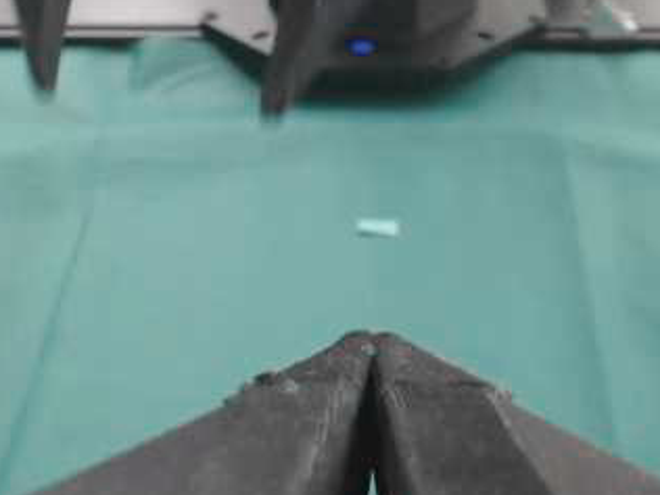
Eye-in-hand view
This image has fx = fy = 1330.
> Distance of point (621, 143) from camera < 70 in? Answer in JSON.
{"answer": true}
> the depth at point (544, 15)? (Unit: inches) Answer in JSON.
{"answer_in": 31.0}
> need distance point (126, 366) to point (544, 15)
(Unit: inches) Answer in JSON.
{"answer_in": 14.3}
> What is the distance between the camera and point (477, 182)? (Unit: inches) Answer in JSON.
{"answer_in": 26.3}
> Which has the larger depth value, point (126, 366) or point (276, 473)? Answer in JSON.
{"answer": "point (126, 366)"}
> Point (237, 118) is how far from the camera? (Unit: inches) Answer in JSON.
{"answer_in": 28.2}
